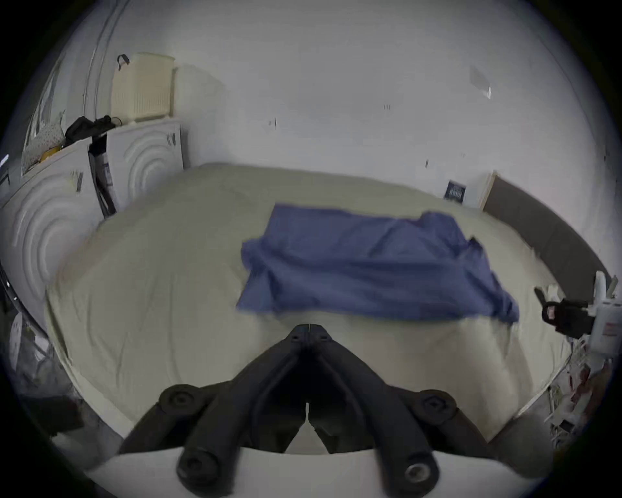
1. Is pixel (204, 334) farther from the camera than pixel (205, 163), or is it the other way around?
That's pixel (205, 163).
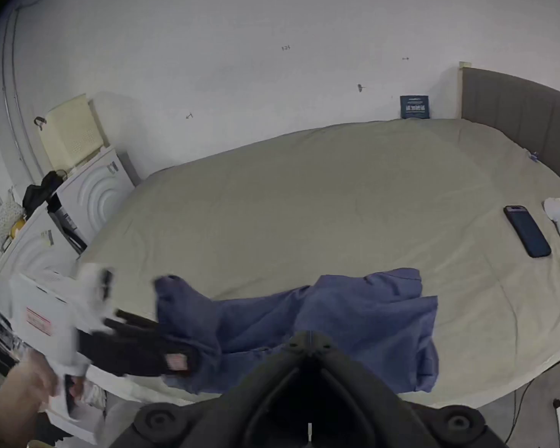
2. Is pixel (395, 68) farther from the camera than pixel (291, 377), or is it the other way around?
That's pixel (395, 68).
